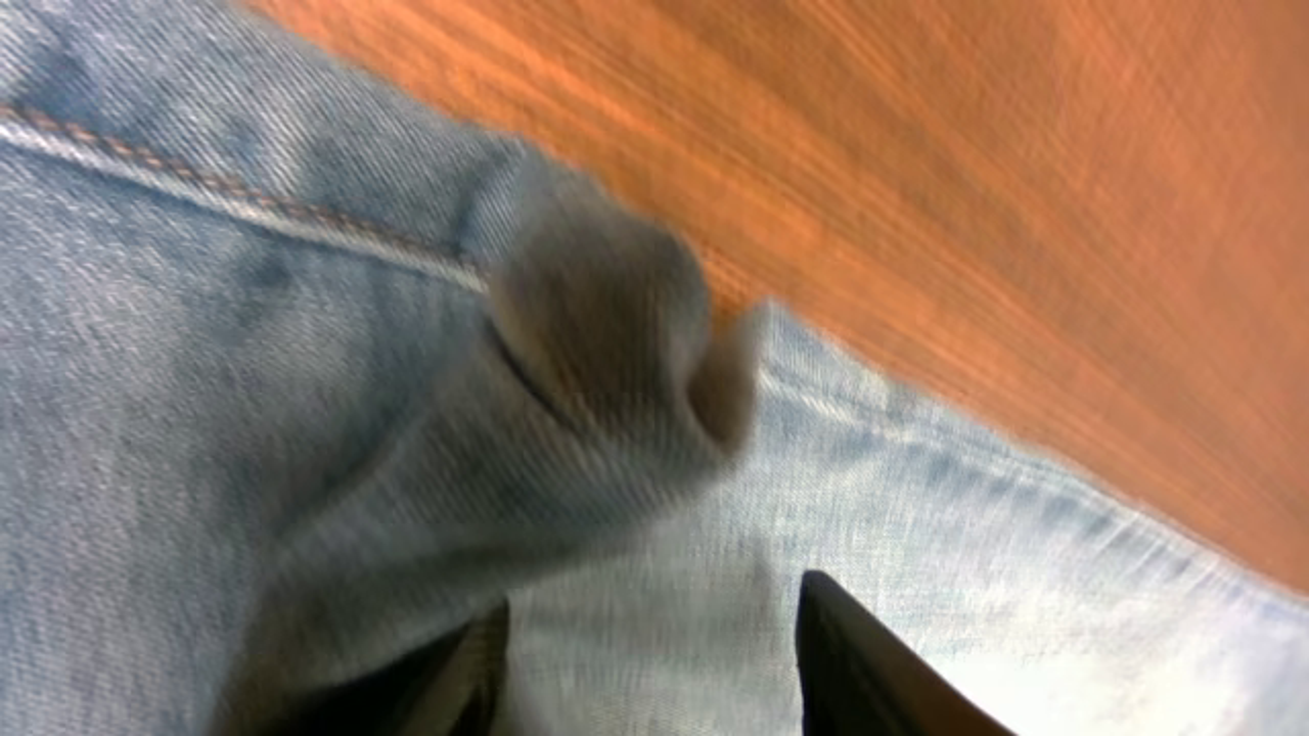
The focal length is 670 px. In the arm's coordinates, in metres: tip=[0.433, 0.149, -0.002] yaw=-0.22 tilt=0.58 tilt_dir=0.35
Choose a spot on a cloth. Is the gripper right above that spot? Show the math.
Cloth: pixel (379, 405)
Going straight down, the gripper lands at: (600, 558)
Error right in the picture ≈ -0.032 m
Error up in the picture ≈ 0.029 m
Picture right, in the arm's axes = (cos(yaw), sin(yaw)) = (cos(-0.22), sin(-0.22)) = (0.976, -0.218)
Picture up, in the arm's axes = (-sin(yaw), cos(yaw)) = (0.218, 0.976)
Move = error right · picture right + error up · picture up = -0.032 · (0.976, -0.218) + 0.029 · (0.218, 0.976) = (-0.025, 0.035) m
Goal = tip + move = (0.433, 0.149) + (-0.025, 0.035) = (0.408, 0.184) m
Distance to move = √((-0.025)² + 0.035²) = 0.043 m
Lined up (within 0.02 m)? 0.043 ≥ 0.02, so no
